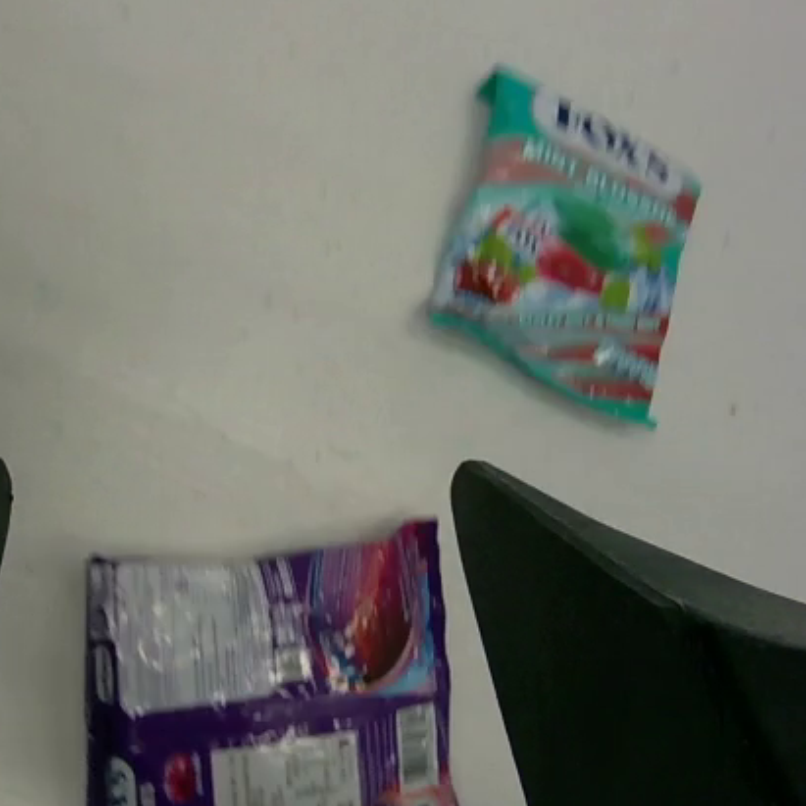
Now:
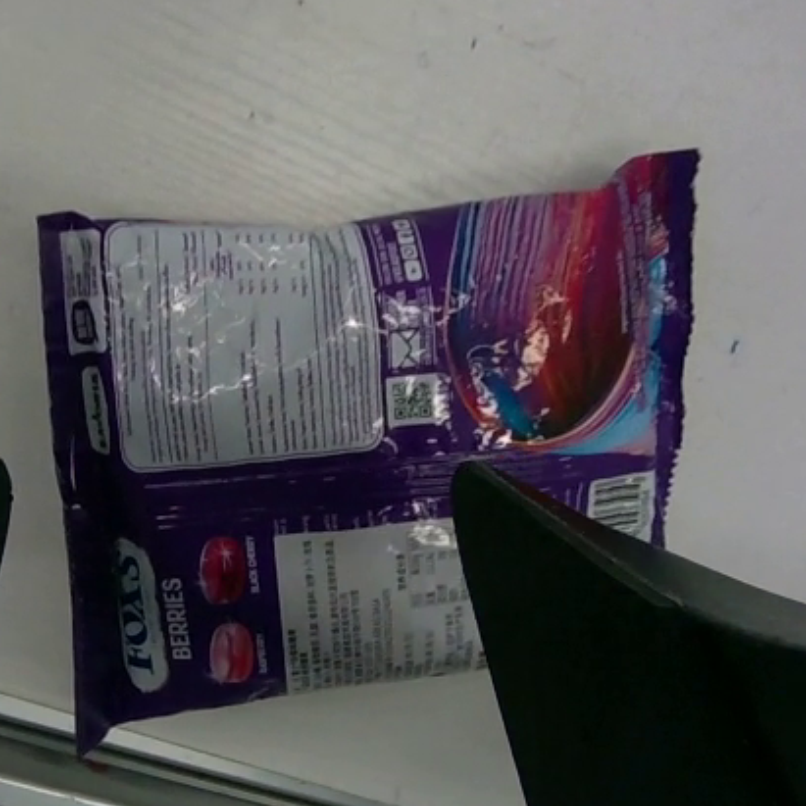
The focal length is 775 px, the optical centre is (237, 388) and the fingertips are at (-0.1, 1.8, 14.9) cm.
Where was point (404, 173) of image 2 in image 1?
[282, 527]
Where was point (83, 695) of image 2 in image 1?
out of view
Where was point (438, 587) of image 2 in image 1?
[311, 783]
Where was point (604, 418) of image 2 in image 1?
[399, 673]
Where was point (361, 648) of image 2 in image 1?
out of view
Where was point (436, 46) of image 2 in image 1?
[296, 457]
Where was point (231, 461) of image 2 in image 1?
[186, 704]
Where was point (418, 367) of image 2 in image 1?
[293, 644]
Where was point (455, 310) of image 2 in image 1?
[312, 610]
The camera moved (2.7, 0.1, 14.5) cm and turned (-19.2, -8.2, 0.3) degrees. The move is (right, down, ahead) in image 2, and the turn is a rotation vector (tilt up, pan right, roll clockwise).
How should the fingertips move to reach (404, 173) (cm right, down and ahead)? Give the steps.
In image 1: (282, 527)
Lens distortion: small
Without the rotation = (282, 527) rotated by (19.2, 8.2, -0.3) degrees = (396, 264)
Shift in y = 264 − 173 = 91 px
Pixels from centre = 264 − 388 = -124 px
Depth = (focal length × move down − pixels from centre × move ahead) ÷ shift = (775 × 0.1 − (-124) × 14.5) ÷ 91 = (77.5 − (-1798)) ÷ 91 = 1875.5 ÷ 91 = 20.6 cm
Right of the camera = (x − centre x) × depth ÷ focal length = (404 − 237) × 20.6 ÷ 775 = 4.4 cm
Down from the camera = (y − centre y) × depth ÷ focal length = (173 − 388) × 20.6 ÷ 775 = -5.7 cm
From the fingertips = (right, down, depth) − fingertips = (4.4, -5.7, 20.6) − (-0.1, 1.8, 14.9) = (4.5, -7.5, 5.7) cm
Would closing now pinch that exact spot? no
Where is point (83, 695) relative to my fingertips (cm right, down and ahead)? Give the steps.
In image 1: out of view, so can't triangulate
Estimated depth ≈ 19.3 cm
Right of the camera = (x − centre x) × depth ÷ focal length = (83 − 237) × 19.3 ÷ 775 = -3.8 cm
Down from the camera = (y − centre y) × depth ÷ focal length = (695 − 388) × 19.3 ÷ 775 = 7.6 cm
From the fingertips = (right, down, depth) − fingertips = (-3.8, 7.6, 19.3) − (-0.1, 1.8, 14.9) = (-3.7, 5.8, 4.4) cm
Would closing now pinch that exact spot? no
